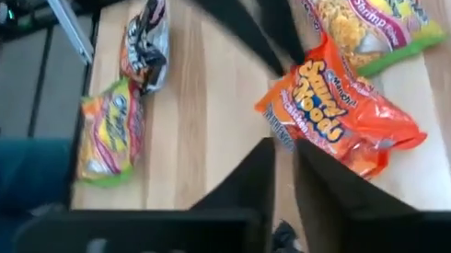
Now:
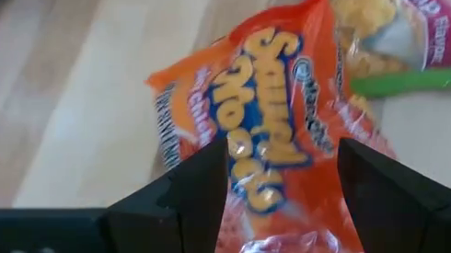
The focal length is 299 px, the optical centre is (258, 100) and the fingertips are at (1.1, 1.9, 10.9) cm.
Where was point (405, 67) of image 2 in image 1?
[382, 54]
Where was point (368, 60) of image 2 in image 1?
[361, 58]
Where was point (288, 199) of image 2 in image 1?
[345, 129]
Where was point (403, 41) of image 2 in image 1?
[375, 43]
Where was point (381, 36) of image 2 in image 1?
[362, 44]
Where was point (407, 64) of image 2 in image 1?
[382, 53]
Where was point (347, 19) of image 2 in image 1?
[343, 42]
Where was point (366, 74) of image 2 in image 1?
[363, 64]
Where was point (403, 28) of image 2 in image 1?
[372, 37]
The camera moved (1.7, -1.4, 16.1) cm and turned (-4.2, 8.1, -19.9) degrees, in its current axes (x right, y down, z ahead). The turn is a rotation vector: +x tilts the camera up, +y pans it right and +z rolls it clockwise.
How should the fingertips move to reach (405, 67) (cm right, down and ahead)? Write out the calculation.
Match in image 1: (382, 54)
Lens distortion: small
With the camera's turn undone = (382, 54) rotated by (4.2, -8.1, 19.9) degrees = (348, 71)
Parallax in x = 348 − 405 = -57 px
Pixels from centre = 348 − 258 = 90 px
Depth = (focal length × move right − pixels from centre × move ahead) ÷ parallax = (299 × 1.7 − 90 × 16.1) ÷ (-57) = (508.3 − 1449) ÷ (-57) = -940.7 ÷ (-57) = 16.5 cm
Right of the camera = (x − centre x) × depth ÷ focal length = (405 − 258) × 16.5 ÷ 299 = 8.1 cm
Down from the camera = (y − centre y) × depth ÷ focal length = (67 − 100) × 16.5 ÷ 299 = -1.8 cm
Offset = (right, down, depth) − fingertips = (8.1, -1.8, 16.5) − (1.1, 1.9, 10.9) = (7.0, -3.7, 5.6) cm
Is that point where the fingertips would close? no
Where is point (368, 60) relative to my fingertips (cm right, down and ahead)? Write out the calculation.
Match in image 1: (361, 58)
Lens distortion: small
With the camera's turn undone = (361, 58) rotated by (4.2, -8.1, 19.9) degrees = (329, 67)
Parallax in x = 329 − 368 = -39 px
Pixels from centre = 329 − 258 = 71 px
Depth = (focal length × move right − pixels from centre × move ahead) ÷ parallax = (299 × 1.7 − 71 × 16.1) ÷ (-39) = (508.3 − 1143.1) ÷ (-39) = -634.8 ÷ (-39) = 16.3 cm
Right of the camera = (x − centre x) × depth ÷ focal length = (368 − 258) × 16.3 ÷ 299 = 6.0 cm
Down from the camera = (y − centre y) × depth ÷ focal length = (60 − 100) × 16.3 ÷ 299 = -2.2 cm
Offset = (right, down, depth) − fingertips = (6.0, -2.2, 16.3) − (1.1, 1.9, 10.9) = (4.9, -4.1, 5.4) cm
Is that point where the fingertips would close? no
